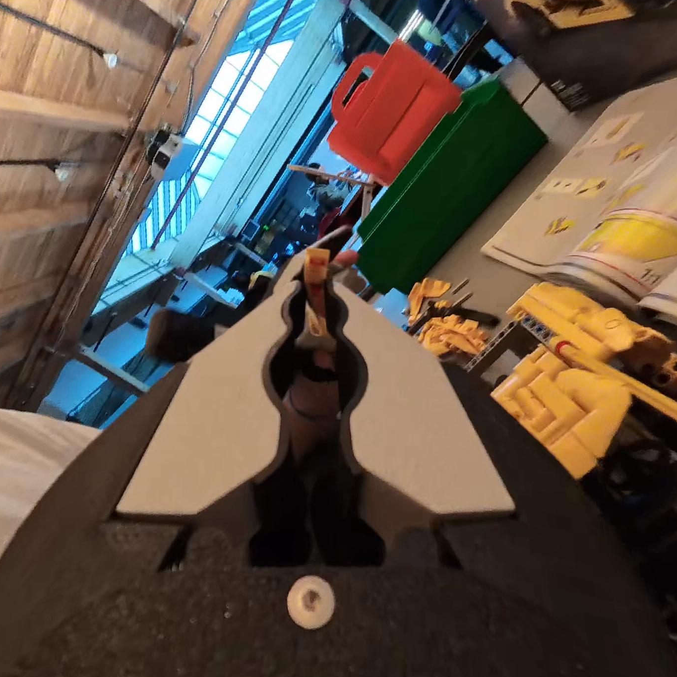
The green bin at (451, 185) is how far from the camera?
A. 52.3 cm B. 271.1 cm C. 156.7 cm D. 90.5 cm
A
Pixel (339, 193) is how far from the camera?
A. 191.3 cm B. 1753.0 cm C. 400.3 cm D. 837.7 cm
C
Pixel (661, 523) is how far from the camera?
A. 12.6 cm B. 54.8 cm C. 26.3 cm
A
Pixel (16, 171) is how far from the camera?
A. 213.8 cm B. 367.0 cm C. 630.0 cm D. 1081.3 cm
B
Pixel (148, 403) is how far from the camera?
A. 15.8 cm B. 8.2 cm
B
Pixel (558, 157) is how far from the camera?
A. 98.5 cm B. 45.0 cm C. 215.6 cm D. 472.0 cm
B
